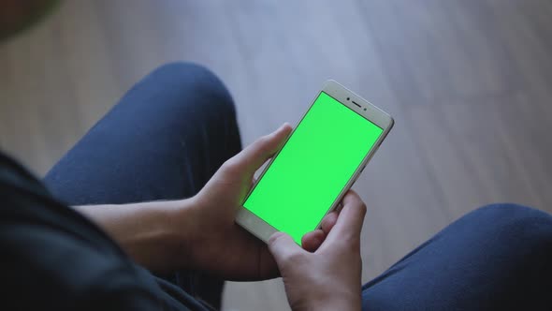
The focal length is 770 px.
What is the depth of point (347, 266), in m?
0.56
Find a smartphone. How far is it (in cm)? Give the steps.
Location: (314, 165)
Endpoints: (256, 236), (367, 101)
Apparent size = √((367 - 256)² + (236 - 101)²) = 175 px
Physical size ≈ 14.8 cm
Depth = focal length × physical size / apparent size = 770 × 14.8 / 175 = 65.1 cm
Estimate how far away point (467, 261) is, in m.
0.60
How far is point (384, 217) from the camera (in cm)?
84.9
